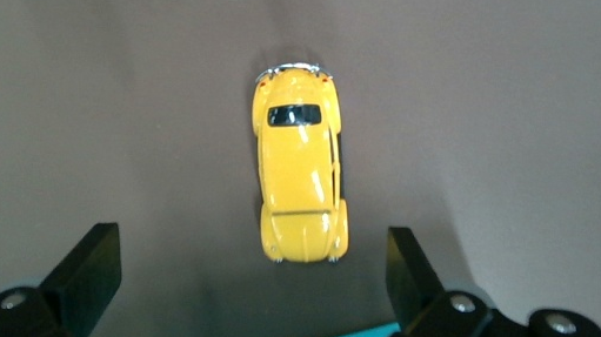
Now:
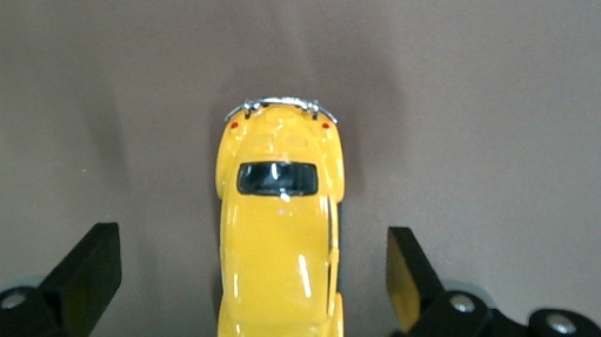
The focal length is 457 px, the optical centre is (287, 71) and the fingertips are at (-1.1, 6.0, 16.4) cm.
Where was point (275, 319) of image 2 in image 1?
[299, 212]
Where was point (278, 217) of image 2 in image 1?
[296, 141]
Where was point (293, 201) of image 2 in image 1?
[305, 128]
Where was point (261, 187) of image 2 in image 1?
[284, 121]
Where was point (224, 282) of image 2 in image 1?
[262, 191]
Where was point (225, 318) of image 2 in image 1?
[265, 218]
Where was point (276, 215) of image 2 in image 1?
[295, 139]
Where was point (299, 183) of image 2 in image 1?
[309, 117]
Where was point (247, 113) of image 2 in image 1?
[270, 75]
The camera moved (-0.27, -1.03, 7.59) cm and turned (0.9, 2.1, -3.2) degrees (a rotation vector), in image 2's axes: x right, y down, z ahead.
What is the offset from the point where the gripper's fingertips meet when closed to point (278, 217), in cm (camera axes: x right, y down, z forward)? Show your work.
In image 1: (296, 141)
Lens distortion: small
Corrected for the turn = (296, 141) rotated by (-0.9, -2.1, 3.2) degrees = (275, 148)
Shift in y = 148 - 217 = -69 px
Pixels from centre = 148 - 71 = 77 px
Depth = (focal length * move down - pixels from centre * move ahead) / shift = (457 * (-1.03) - 77 * 7.59) / (-69) = (-470.71 - 584.43) / (-69) = -1055.14 / (-69) = 15.3 cm
Right of the camera = (x - centre x) * depth / focal length = (278 - 287) * 15.3 / 457 = -0.3 cm
Down from the camera = (y - centre y) * depth / focal length = (217 - 71) * 15.3 / 457 = 4.9 cm
From the fingertips = (right, down, depth) - fingertips = (-0.3, 4.9, 15.3) - (-1.1, 6.0, 16.4) = (0.8, -1.1, -1.1) cm
Is that point where the fingertips would close? maybe
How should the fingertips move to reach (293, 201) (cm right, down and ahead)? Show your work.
In image 1: (305, 128)
Lens distortion: small
Corrected for the turn = (305, 128) rotated by (-0.9, -2.1, 3.2) degrees = (285, 136)
Shift in y = 136 - 201 = -65 px
Pixels from centre = 136 - 71 = 65 px
Depth = (focal length * move down - pixels from centre * move ahead) / shift = (457 * (-1.03) - 65 * 7.59) / (-65) = (-470.71 - 493.35) / (-65) = -964.06 / (-65) = 14.8 cm
Right of the camera = (x - centre x) * depth / focal length = (293 - 287) * 14.8 / 457 = 0.2 cm
Down from the camera = (y - centre y) * depth / focal length = (201 - 71) * 14.8 / 457 = 4.2 cm
From the fingertips = (right, down, depth) - fingertips = (0.2, 4.2, 14.8) - (-1.1, 6.0, 16.4) = (1.3, -1.8, -1.6) cm
Is that point where the fingertips would close? no
